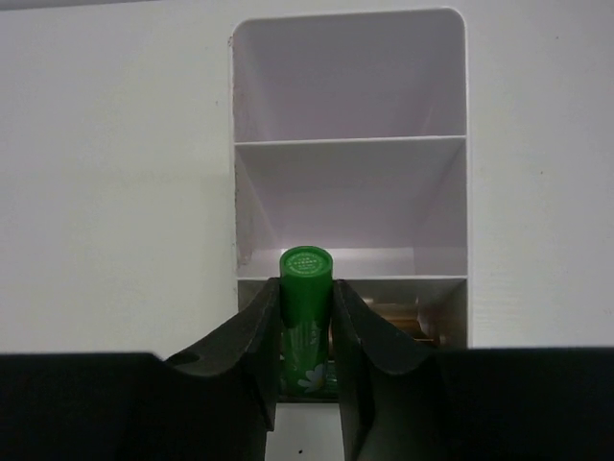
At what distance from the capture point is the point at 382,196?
0.188 metres

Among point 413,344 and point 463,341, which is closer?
point 413,344

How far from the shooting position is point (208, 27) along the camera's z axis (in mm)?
356

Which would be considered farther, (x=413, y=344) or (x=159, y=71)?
(x=159, y=71)

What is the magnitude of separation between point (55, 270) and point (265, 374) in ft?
0.776

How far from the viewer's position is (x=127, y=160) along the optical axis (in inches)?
11.64

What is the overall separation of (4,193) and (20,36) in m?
0.189

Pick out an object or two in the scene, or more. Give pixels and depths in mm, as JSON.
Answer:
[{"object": "white box", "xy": [350, 142], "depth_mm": 150}, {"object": "green tube", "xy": [306, 305], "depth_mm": 132}]

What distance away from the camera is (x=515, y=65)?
310 mm

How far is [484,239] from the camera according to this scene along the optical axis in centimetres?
24.9

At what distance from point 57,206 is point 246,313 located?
25.1cm

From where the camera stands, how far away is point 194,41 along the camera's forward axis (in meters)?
0.349

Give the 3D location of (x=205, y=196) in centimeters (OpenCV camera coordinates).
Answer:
(-7.9, -2.8, 27.7)

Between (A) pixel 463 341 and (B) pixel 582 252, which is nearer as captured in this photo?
(A) pixel 463 341

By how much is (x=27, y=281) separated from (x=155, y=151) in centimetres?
12.9

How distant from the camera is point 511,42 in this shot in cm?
32.1

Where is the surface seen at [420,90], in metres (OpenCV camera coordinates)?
(0.052, -0.070, 0.182)

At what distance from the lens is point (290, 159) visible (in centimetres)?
16.0
